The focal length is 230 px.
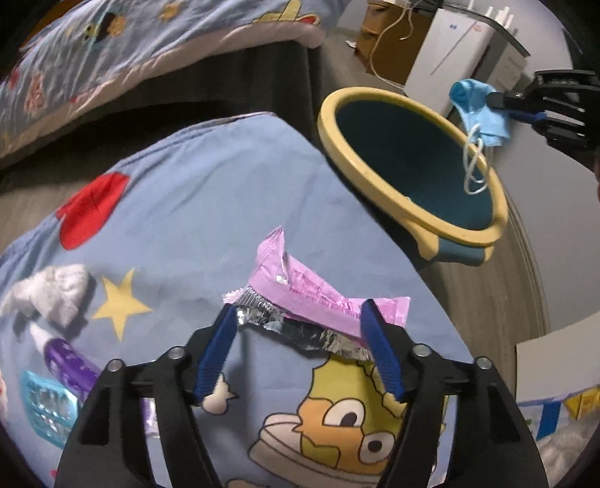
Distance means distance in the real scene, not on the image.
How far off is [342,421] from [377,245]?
0.13 m

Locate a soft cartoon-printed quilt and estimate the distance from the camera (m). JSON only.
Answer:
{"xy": [195, 210], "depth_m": 0.166}

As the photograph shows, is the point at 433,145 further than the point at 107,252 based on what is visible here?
Yes

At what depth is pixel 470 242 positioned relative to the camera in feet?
0.52

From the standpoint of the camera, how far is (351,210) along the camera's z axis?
18.3cm

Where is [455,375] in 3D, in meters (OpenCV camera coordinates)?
(0.056, 0.046, 0.060)

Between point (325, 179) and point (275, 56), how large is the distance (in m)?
0.30

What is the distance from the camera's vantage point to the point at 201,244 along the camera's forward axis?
0.508ft

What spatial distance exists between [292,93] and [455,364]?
1.547ft

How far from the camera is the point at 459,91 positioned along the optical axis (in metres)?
0.14

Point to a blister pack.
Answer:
(49, 409)

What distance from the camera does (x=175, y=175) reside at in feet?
0.57

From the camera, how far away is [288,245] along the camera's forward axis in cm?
16.4

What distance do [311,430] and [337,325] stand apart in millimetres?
73

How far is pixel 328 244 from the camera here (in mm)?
169

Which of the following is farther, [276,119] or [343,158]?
[276,119]

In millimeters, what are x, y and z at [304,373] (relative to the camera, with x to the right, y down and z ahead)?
(3, 78, 128)

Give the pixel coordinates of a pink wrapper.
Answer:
(304, 289)

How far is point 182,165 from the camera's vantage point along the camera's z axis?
18.0 centimetres

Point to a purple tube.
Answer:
(64, 357)

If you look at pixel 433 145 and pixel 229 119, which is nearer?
pixel 229 119
